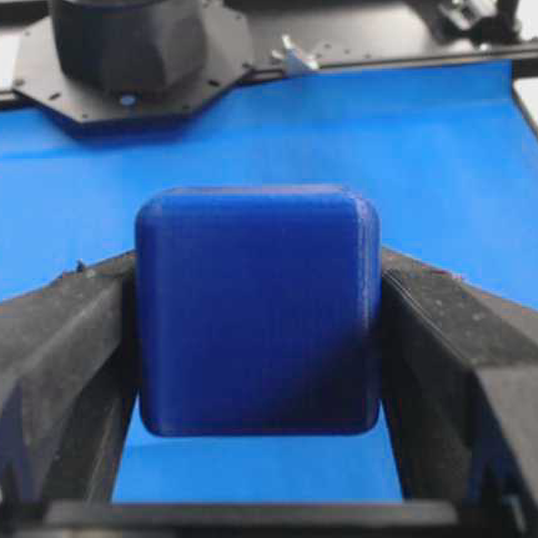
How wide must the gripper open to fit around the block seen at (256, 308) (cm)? 4.2 cm
